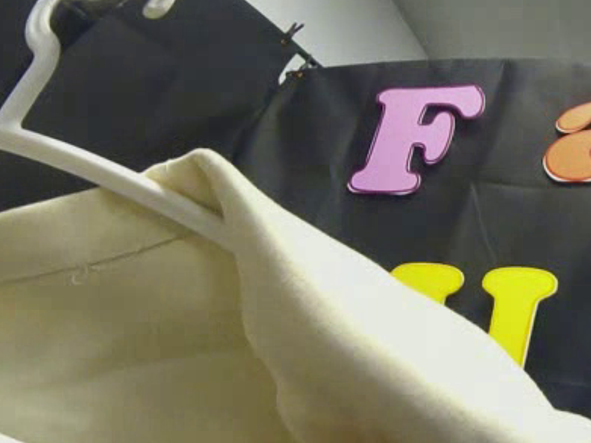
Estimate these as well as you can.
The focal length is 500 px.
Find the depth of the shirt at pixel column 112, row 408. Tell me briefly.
About 178 millimeters.
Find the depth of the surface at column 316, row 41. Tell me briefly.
About 2378 millimeters.
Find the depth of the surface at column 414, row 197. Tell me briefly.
About 928 millimeters.
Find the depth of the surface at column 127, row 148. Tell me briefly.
About 1190 millimeters.
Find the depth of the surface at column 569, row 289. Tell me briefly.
About 657 millimeters.
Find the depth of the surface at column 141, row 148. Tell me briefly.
About 1201 millimeters.
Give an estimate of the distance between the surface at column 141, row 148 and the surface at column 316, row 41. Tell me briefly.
Around 1509 millimeters, point to point.
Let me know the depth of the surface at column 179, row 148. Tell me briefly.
1242 millimeters.
